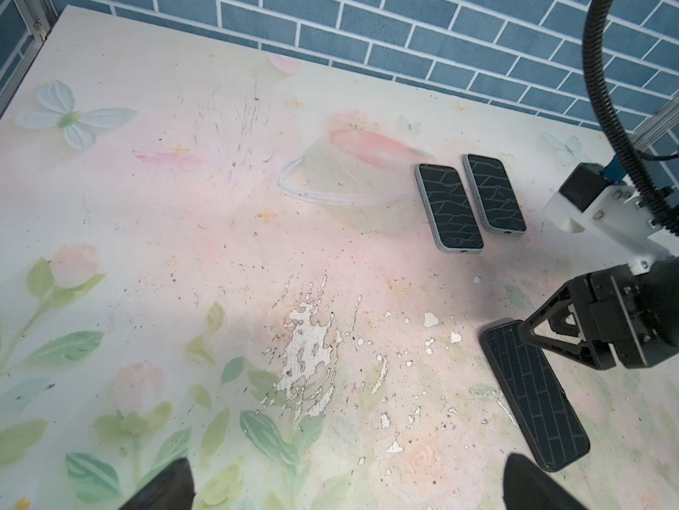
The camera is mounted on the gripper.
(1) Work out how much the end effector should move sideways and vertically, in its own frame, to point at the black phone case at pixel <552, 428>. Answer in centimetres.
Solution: right by 23.0 cm; down by 19.8 cm
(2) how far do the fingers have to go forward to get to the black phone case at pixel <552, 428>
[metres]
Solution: approx. 0.182 m
